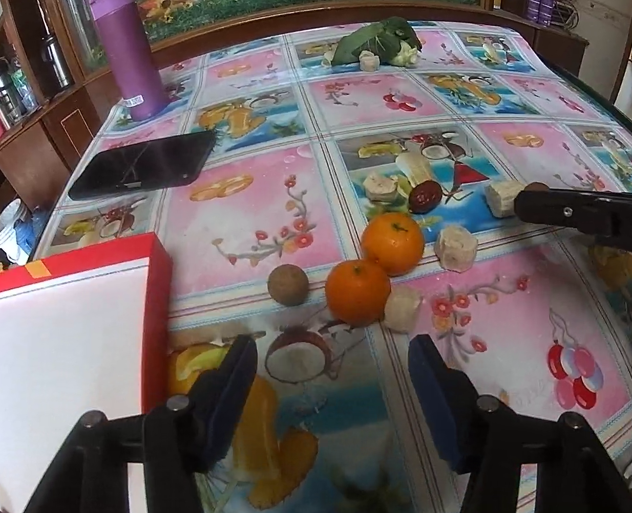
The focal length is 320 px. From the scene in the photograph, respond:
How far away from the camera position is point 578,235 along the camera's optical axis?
178mm

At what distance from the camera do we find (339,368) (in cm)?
15.0

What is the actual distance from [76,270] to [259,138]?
202mm

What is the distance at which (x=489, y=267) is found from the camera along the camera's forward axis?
17.3 centimetres

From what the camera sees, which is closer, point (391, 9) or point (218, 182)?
point (218, 182)

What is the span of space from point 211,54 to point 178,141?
0.987 ft

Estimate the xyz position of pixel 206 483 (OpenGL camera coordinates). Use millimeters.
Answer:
(-55, -111, -118)

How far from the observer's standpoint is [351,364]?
0.151m

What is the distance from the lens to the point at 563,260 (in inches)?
6.59

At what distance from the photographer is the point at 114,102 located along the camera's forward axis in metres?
1.033

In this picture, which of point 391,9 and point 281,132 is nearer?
point 281,132

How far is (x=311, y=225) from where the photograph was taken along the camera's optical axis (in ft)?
0.689

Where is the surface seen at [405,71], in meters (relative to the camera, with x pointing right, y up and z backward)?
(0.120, 0.256, -0.366)

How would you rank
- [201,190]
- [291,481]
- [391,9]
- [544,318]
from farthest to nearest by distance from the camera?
[391,9] > [201,190] > [544,318] > [291,481]

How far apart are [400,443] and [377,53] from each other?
17.74 inches

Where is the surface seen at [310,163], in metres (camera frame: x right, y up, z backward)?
(-0.005, 0.076, -0.250)

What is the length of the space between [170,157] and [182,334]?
0.601 feet

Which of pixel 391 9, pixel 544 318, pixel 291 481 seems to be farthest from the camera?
pixel 391 9

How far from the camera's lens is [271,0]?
0.926 m

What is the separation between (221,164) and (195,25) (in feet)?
3.714

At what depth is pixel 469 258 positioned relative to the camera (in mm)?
166

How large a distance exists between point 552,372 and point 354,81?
370 mm

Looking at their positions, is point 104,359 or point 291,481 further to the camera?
point 104,359
